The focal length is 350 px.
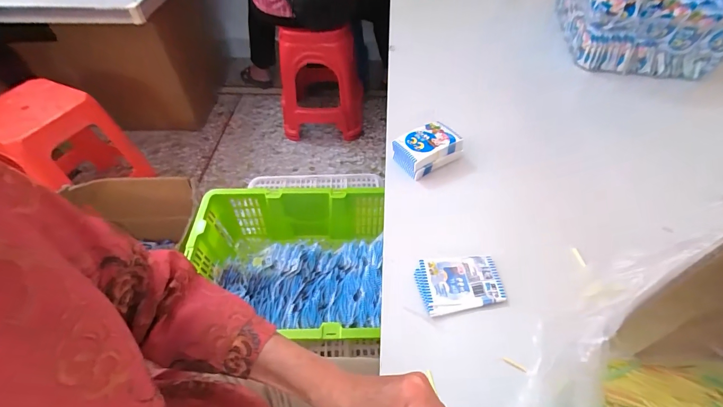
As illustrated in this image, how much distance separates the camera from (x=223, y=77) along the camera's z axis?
149.0cm

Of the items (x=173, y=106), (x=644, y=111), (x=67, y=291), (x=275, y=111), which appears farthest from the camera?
(x=275, y=111)

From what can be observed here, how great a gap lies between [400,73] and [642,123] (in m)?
0.969

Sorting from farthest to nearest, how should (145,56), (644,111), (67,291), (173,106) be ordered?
1. (173,106)
2. (145,56)
3. (644,111)
4. (67,291)

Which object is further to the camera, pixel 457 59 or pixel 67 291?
pixel 457 59

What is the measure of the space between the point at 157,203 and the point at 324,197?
1.579 feet

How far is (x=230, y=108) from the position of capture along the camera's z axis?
183.3 centimetres

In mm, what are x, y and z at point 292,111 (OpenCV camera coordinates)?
(-305, -408, 1558)

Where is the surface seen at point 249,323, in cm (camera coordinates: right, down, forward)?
(-10.8, 11.6, 34.1)

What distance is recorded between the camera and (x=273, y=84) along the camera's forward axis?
6.001 feet

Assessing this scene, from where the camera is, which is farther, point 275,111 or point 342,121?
point 275,111

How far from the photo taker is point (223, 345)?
1.070 feet

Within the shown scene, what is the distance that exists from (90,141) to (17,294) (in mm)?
1604

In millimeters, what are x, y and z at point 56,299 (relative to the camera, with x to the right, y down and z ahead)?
(-183, 58, 213)

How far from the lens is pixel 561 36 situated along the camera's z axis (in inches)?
37.36

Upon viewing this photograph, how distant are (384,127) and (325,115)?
13.03 inches

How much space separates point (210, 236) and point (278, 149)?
852 millimetres

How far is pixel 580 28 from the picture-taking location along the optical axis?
82.8 cm

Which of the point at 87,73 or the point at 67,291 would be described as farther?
the point at 87,73

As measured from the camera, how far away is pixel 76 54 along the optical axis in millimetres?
1338

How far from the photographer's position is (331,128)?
5.449 ft

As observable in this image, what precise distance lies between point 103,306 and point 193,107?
1480 millimetres

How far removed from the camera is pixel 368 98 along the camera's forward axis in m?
1.741
